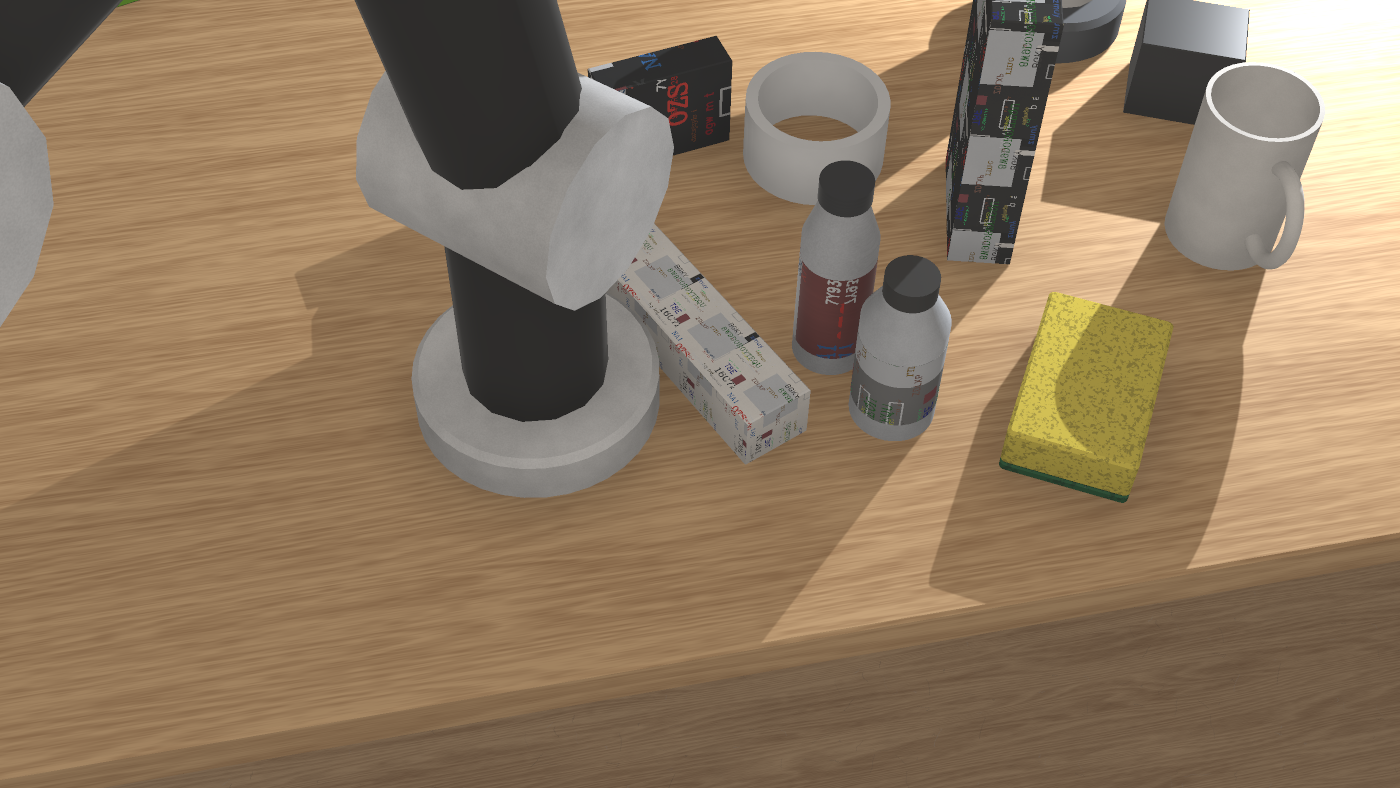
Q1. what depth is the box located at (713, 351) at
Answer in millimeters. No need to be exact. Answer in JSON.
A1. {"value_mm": 983}

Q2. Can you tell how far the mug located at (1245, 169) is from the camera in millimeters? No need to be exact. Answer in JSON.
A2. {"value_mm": 1015}

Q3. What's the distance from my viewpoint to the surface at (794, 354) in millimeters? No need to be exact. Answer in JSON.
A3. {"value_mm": 1031}

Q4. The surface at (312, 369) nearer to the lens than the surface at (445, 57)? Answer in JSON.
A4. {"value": false}

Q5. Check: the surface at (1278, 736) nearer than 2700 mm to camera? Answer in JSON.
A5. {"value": true}

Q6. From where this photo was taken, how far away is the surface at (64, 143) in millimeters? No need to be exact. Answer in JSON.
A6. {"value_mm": 1135}

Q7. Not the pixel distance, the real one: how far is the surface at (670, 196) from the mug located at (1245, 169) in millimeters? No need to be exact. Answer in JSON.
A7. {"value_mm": 350}

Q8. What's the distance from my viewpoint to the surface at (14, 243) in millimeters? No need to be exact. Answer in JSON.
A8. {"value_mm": 517}

